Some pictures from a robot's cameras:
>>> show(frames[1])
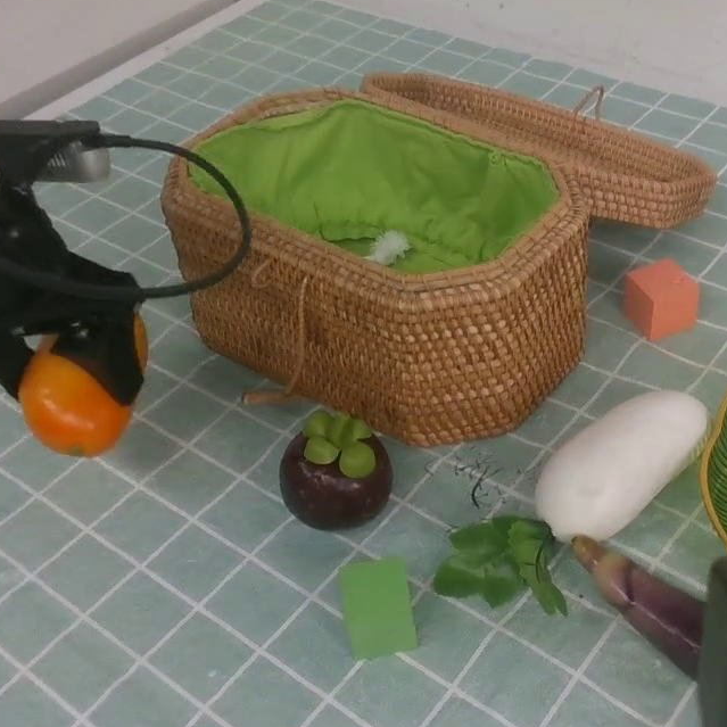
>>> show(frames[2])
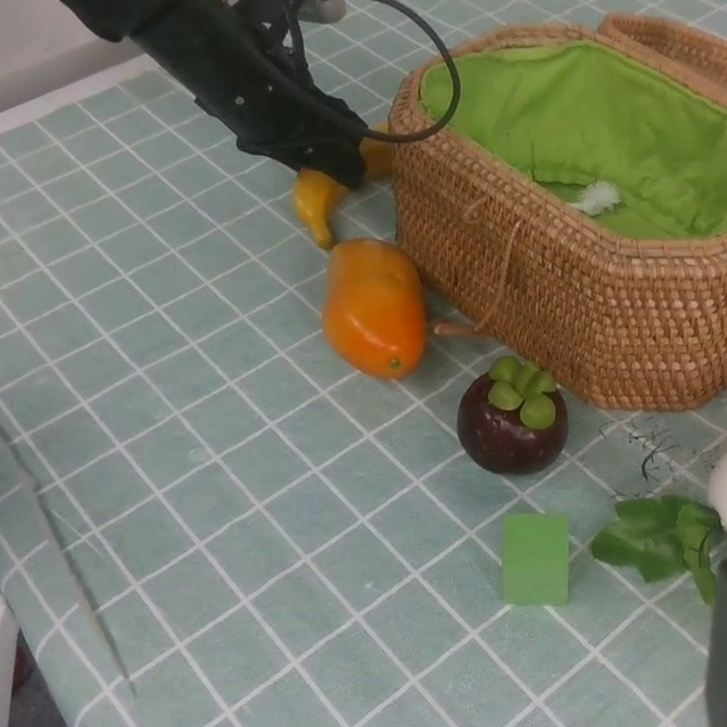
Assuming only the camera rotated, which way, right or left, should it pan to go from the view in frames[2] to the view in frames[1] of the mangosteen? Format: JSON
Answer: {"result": "right"}
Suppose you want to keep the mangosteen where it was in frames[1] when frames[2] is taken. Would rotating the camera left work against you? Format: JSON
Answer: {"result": "yes"}
